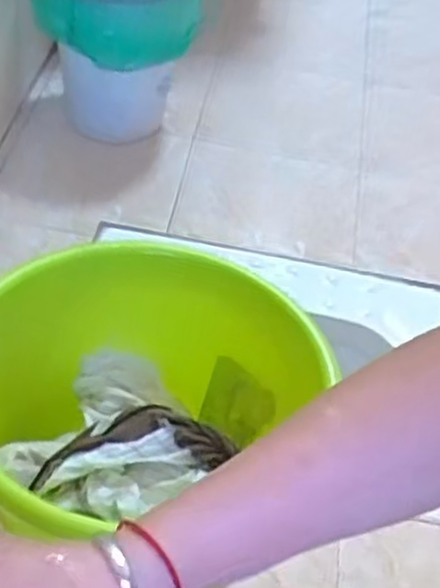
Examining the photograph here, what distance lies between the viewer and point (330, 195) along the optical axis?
1301 mm

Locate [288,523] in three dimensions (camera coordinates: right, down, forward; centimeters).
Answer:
(2.9, 9.8, 30.5)

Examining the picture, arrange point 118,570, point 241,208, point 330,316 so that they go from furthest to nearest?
point 241,208, point 330,316, point 118,570

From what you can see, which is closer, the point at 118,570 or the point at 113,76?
the point at 118,570

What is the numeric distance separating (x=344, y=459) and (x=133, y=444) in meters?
0.333

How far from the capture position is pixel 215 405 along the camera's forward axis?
29.92 inches

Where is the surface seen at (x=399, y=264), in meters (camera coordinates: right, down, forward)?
(0.281, -0.042, 1.226)

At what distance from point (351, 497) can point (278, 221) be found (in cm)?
93.6

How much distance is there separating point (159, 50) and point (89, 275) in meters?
0.661

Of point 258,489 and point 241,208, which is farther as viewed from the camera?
point 241,208

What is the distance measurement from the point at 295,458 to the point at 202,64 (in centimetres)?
113.2

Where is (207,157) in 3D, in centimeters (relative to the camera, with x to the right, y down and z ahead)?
(-2.7, -23.7, 135.7)

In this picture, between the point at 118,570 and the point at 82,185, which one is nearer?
the point at 118,570

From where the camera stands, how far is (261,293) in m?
0.685

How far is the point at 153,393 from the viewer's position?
737 mm

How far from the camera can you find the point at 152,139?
131.0 centimetres

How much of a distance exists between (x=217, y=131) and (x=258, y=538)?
1140 millimetres

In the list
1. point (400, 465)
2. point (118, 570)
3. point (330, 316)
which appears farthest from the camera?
point (330, 316)

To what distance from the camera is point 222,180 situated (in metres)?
1.304

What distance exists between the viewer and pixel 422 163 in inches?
55.77

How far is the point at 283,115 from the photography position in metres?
1.417

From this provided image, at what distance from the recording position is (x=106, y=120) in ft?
4.124

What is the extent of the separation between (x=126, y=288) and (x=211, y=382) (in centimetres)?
13.6
